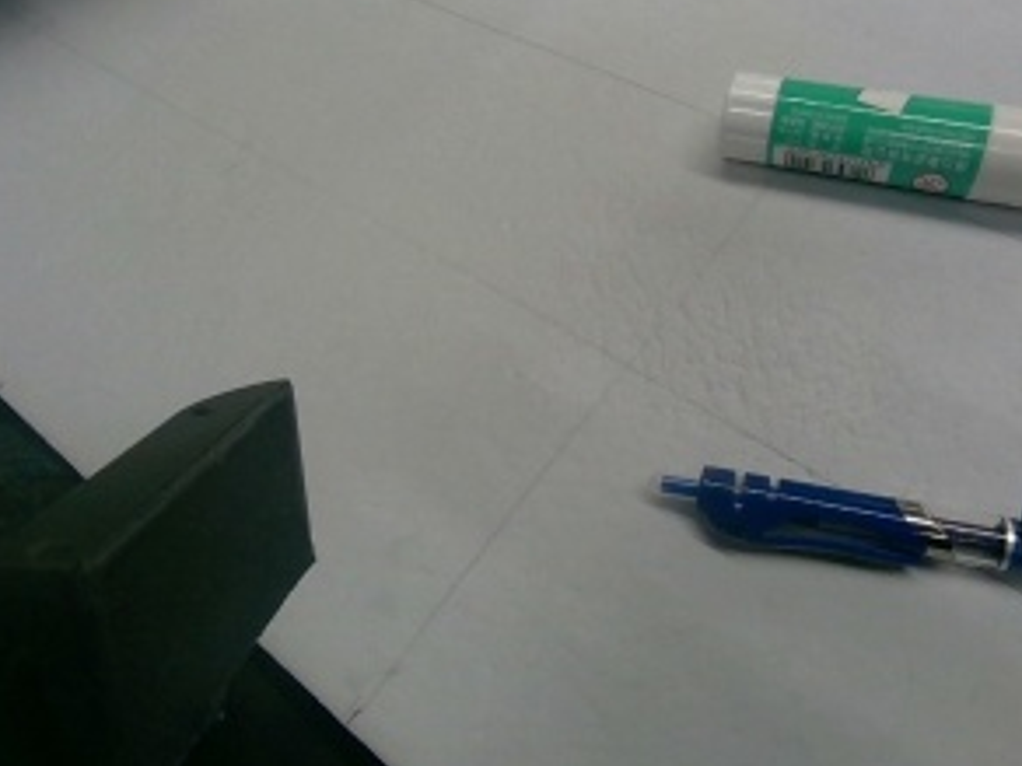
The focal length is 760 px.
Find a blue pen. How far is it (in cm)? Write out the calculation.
Location: (824, 519)
Edges: (840, 561), (852, 492)
Apparent span = sqrt((852 - 840)^2 + (561 - 492)^2) = 70 px
True span ≈ 1.6 cm
Distance = focal length * true span / apparent span = 760 * 1.6 / 70 = 17.4 cm
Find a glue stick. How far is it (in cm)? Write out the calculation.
Location: (908, 141)
Edges: (900, 188), (914, 95)
Apparent span = sqrt((914 - 900)^2 + (188 - 95)^2) = 94 px
True span ≈ 2.5 cm
Distance = focal length * true span / apparent span = 760 * 2.5 / 94 = 20.2 cm
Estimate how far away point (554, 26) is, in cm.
28.2
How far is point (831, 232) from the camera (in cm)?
22.2
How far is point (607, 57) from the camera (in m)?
0.270
